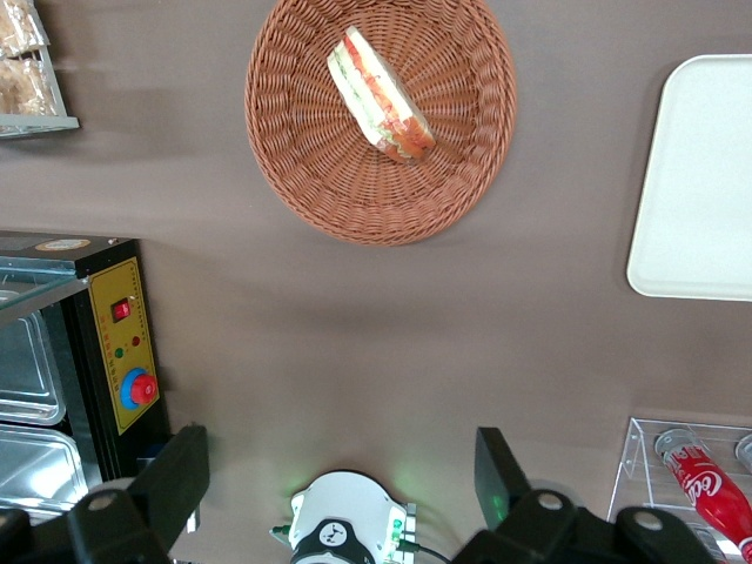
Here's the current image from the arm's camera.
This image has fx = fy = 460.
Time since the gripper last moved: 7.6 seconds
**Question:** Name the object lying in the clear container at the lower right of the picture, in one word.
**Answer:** Bottle

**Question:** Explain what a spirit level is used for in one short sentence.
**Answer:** A spirit level is used to check whether a surface is perfectly horizontal or vertical.

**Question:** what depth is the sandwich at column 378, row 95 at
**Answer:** 0.433 meters.

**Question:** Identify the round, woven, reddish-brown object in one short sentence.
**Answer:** It is a wicker basket.

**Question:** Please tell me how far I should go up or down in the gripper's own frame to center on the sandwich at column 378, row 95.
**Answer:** 0.188 meters up.

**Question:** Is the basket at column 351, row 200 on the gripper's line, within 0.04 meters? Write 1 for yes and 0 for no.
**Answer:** 0

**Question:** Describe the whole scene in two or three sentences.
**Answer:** A grey-brown surface holds a round woven basket with a wrapped sandwich in it, and a pale rectangular tray sits to its right. On the left are bagged items on a rack and a black machine with a yellow control panel. Dark gripper parts and a white device are at the bottom, with a red-labelled bottle in a clear container at the lower right.

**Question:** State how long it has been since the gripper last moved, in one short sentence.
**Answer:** It has been 7.6 seconds since the gripper last moved.

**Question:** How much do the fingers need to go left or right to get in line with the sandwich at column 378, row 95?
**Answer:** 0.014 meters right.

